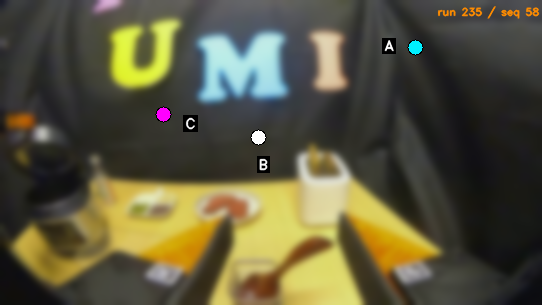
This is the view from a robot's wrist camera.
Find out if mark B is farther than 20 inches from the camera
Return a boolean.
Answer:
true
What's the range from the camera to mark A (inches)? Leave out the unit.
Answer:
26.2
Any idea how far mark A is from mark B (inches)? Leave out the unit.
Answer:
33.0
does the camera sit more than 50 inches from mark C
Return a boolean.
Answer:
false
